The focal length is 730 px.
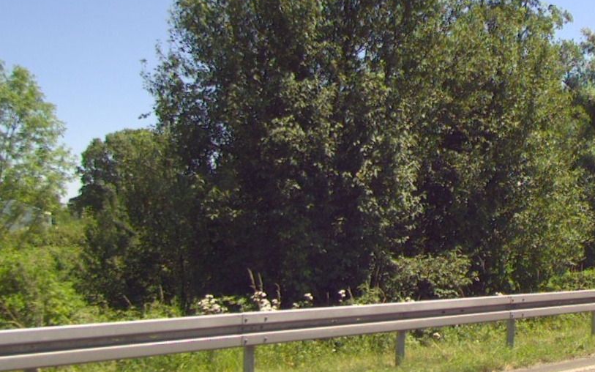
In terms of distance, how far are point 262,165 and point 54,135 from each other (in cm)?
2445

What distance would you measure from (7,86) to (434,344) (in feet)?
92.6

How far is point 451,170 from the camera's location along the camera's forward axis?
13676mm

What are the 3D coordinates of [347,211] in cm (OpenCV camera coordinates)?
(86, 40, 1206)

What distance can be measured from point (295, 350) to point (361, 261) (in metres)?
2.72

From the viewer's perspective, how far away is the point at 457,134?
14.5 metres

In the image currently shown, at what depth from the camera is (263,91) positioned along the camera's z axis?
12129 mm

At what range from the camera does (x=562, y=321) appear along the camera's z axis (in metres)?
12.7

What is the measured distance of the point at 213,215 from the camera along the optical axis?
10.9 meters

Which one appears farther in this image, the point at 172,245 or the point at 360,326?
the point at 172,245

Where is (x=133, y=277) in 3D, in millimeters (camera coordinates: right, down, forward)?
(-3621, 1988, 16506)

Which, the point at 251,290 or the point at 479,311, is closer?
the point at 479,311

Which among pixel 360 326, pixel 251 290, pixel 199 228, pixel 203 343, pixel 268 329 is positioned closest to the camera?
pixel 203 343

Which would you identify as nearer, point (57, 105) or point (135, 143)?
point (135, 143)

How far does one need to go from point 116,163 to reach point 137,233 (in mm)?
1590

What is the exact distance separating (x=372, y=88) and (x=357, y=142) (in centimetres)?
96

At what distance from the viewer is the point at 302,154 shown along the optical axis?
11.7 meters

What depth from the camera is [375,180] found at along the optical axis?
465 inches

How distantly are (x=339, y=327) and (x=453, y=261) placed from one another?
16.9 ft

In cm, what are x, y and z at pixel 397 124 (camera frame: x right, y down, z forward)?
(161, -94, 1152)

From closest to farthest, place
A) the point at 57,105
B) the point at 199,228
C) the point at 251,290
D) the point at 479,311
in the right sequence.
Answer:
the point at 479,311 → the point at 251,290 → the point at 199,228 → the point at 57,105

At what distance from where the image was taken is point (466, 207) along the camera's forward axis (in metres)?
13.0

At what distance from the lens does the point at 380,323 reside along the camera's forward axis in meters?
7.80
